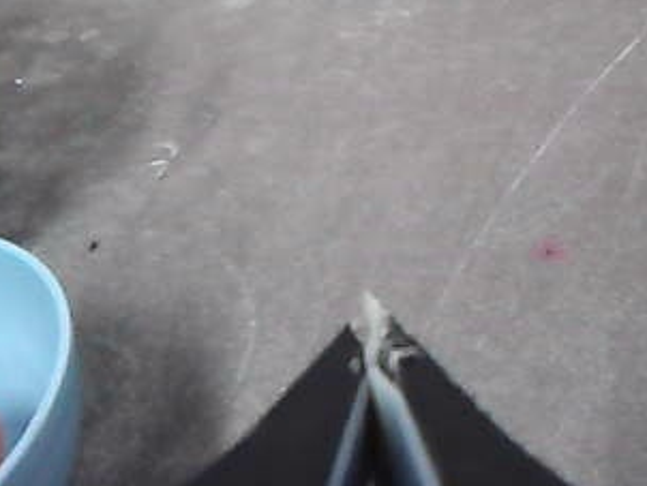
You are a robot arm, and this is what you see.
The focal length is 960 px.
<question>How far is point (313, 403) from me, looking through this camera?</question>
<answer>10.5 cm</answer>
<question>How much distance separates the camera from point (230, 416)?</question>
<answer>28.3 cm</answer>
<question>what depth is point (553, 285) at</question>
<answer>29.8 cm</answer>
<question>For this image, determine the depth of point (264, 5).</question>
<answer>47.2 cm</answer>
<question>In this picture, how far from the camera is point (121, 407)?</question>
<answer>29.2 cm</answer>
